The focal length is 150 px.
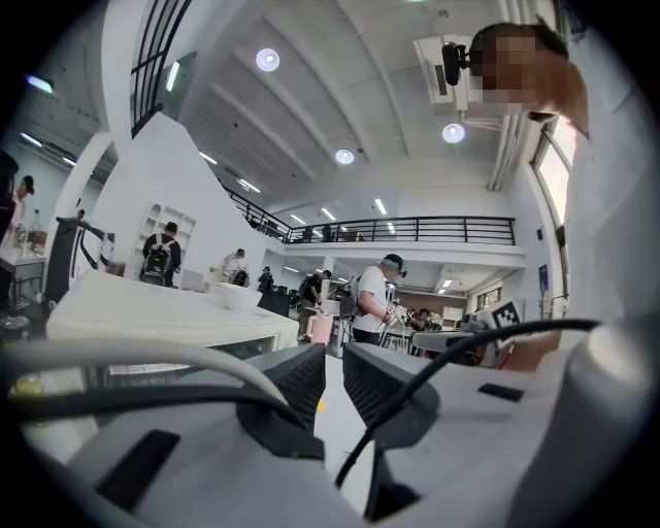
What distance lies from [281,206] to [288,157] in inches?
86.47

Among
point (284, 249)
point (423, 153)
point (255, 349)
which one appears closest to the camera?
point (255, 349)

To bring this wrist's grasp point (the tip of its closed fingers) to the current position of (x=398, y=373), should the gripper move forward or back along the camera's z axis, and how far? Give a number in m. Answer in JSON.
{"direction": "back", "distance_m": 0.055}

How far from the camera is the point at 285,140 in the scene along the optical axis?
14.151 ft

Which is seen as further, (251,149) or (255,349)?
(251,149)

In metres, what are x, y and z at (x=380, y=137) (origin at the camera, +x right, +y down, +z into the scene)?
(1.467, -3.896, 3.850)

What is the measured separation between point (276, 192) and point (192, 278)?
4.96 m

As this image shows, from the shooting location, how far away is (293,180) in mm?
5860

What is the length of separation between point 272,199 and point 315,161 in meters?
2.49

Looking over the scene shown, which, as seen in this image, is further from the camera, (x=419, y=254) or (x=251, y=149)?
(x=251, y=149)

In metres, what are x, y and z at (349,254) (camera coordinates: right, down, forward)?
(0.505, -0.317, 4.537)

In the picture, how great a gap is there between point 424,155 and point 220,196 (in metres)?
5.88

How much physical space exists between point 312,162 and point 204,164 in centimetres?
372.4

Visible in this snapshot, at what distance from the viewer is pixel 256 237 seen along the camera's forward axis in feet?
12.96

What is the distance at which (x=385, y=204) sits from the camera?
4790 mm

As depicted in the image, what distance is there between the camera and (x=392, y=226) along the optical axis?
4287 millimetres

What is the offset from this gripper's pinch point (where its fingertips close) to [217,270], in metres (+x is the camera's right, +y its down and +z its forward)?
(-2.615, 0.077, 2.952)

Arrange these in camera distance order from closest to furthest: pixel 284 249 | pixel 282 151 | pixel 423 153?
1. pixel 423 153
2. pixel 282 151
3. pixel 284 249

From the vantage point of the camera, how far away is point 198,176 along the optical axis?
2.49 metres

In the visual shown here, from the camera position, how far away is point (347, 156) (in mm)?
3966

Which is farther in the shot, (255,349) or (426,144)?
(426,144)

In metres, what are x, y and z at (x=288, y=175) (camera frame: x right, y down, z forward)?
(-1.752, -3.586, 5.616)

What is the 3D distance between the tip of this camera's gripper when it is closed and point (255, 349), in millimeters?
307

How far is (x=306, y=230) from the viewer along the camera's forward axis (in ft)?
20.22

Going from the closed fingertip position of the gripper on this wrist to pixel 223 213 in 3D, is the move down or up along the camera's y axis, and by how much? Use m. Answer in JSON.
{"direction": "up", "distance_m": 1.250}

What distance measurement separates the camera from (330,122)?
364.0 cm

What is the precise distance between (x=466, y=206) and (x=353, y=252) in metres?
3.56
